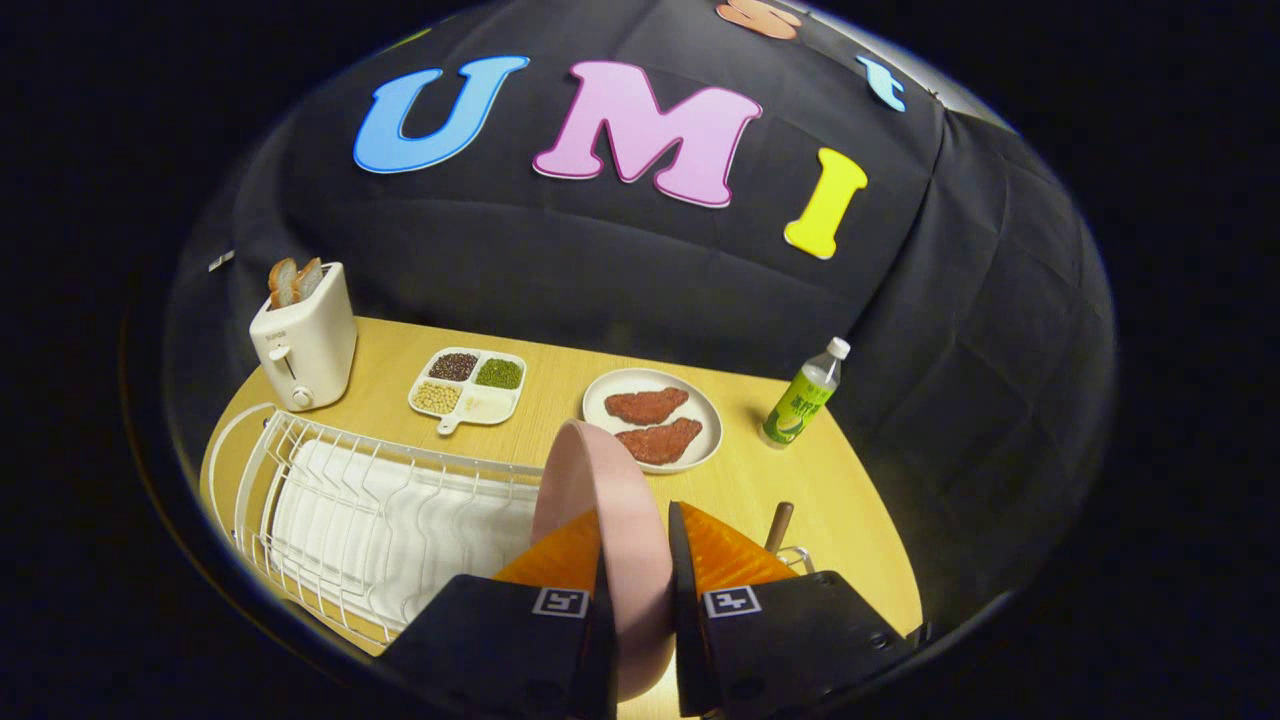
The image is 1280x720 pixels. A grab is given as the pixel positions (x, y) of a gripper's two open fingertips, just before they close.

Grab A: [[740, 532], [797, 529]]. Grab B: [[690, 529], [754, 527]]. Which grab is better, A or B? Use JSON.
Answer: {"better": "A", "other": "misses"}

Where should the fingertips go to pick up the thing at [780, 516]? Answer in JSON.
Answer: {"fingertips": [[740, 541], [797, 522]]}

